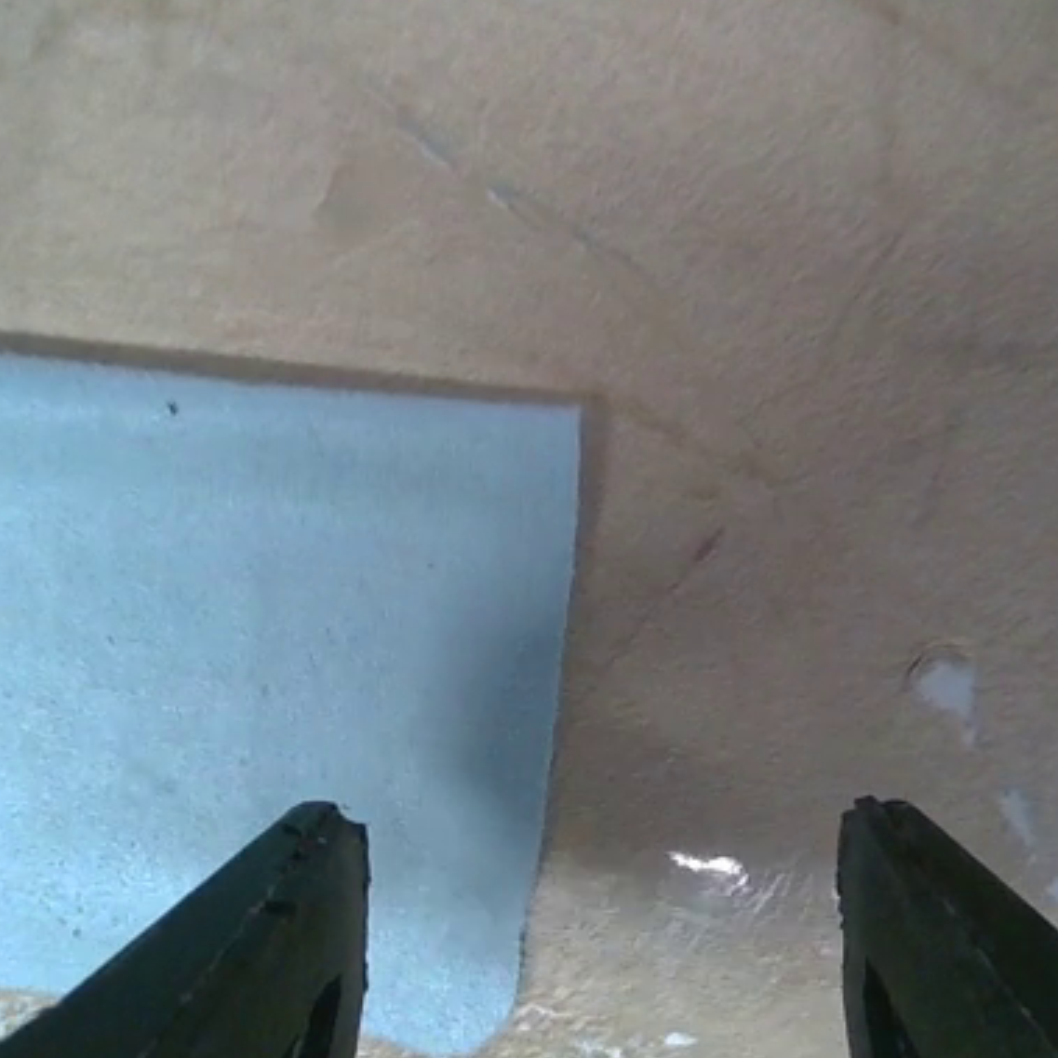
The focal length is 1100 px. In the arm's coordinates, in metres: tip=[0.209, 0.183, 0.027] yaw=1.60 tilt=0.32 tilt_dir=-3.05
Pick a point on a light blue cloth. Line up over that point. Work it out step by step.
Light blue cloth: pixel (48, 621)
Where the gripper would land: (610, 778)
Gap right in the picture: about -0.059 m
Gap up in the picture: about 0.017 m
Picture right, in the arm's axes = (cos(yaw), sin(yaw)) = (cos(1.60), sin(1.60)) = (-0.029, 1.000)
Picture up, in the arm's axes = (-sin(yaw), cos(yaw)) = (-1.000, -0.029)
Move = gap right * picture right + gap up * picture up = -0.059 * (-0.029, 1.000) + 0.017 * (-1.000, -0.029) = (-0.015, -0.059) m
Target = tip + move = (0.209, 0.183) + (-0.015, -0.059) = (0.194, 0.124) m
Length of the move = sqrt((-0.015)^2 + (-0.059)^2) = 0.061 m
Lined up to begin with (within 0.02 m)? 0.061 >= 0.02, so no
